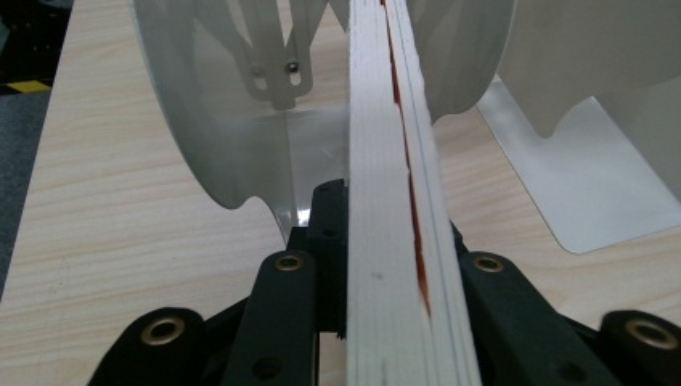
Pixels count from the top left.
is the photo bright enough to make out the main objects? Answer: Yes, bright enough
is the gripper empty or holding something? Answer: Holding something
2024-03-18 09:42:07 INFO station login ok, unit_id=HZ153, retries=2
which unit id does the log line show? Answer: HZ153
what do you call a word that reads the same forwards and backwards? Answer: It's called a palindrome.
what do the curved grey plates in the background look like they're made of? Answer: They look like thin sheet metal.
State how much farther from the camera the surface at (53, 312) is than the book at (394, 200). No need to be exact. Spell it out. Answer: eleven centimetres
